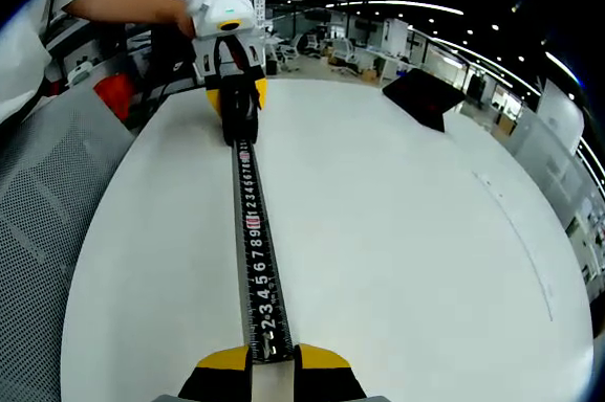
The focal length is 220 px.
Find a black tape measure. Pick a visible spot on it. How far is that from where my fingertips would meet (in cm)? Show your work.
Where the fingertips would meet: pixel (280, 336), depth ~ 12.5 cm
Black tape measure: pixel (268, 338), depth ~ 11.4 cm
Forward = object depth - fingertip depth = 11.4 - 12.5 = -1.1 cm
Right of the fingertips ~ -0.7 cm
Down from the fingertips ~ -0.4 cm
Straight-line distance = sqrt(forward**2 + right**2 + down**2) = sqrt((-1.1)**2 + (-0.7)**2 + (-0.4)**2) = 1.4 cm
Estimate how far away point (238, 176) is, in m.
0.217
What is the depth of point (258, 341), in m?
0.113
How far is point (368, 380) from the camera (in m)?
0.109
